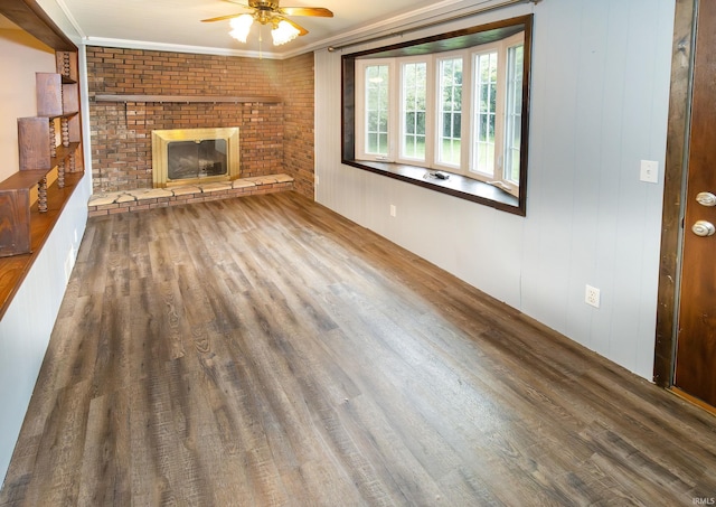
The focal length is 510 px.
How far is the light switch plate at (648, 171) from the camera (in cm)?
255.3
